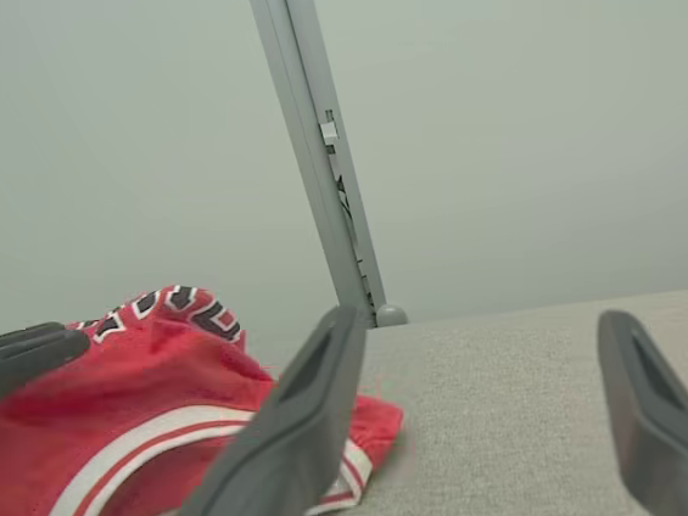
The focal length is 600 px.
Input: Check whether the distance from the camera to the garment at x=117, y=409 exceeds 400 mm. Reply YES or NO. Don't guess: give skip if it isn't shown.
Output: NO
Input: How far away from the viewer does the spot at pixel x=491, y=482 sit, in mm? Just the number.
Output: 279
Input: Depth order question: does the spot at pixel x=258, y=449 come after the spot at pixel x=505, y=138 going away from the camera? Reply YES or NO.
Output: NO
